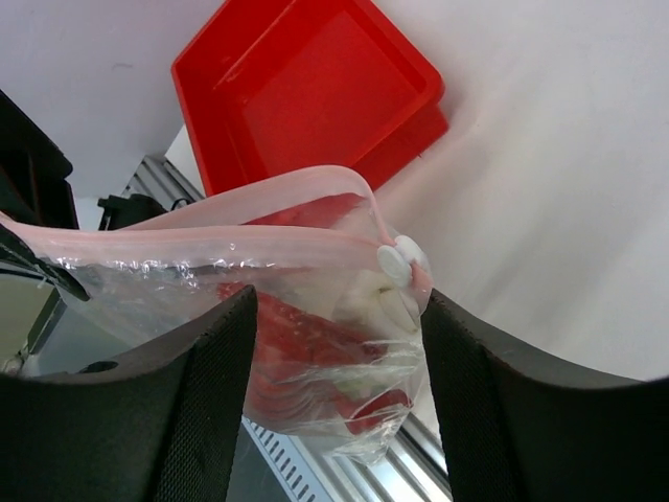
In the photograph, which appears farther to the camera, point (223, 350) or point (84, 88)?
point (84, 88)

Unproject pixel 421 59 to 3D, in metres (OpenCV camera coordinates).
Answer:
(0.078, -0.184, 0.383)

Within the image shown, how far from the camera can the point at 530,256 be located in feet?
1.17

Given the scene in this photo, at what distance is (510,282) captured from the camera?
360 millimetres

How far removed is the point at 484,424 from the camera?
0.08 m

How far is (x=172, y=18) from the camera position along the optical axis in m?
0.69

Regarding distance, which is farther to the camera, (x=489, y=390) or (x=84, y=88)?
(x=84, y=88)

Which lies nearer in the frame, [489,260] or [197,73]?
[489,260]

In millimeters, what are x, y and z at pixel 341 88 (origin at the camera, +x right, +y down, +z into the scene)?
(3, -221, 545)

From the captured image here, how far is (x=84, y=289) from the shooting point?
0.17 m

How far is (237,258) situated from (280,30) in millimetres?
626

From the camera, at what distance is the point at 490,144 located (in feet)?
1.33

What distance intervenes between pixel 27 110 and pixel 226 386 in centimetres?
75.8

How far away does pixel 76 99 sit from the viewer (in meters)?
0.67

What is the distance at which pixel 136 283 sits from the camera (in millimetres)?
161

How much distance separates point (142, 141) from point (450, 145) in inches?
23.95

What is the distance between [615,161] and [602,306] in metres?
0.12
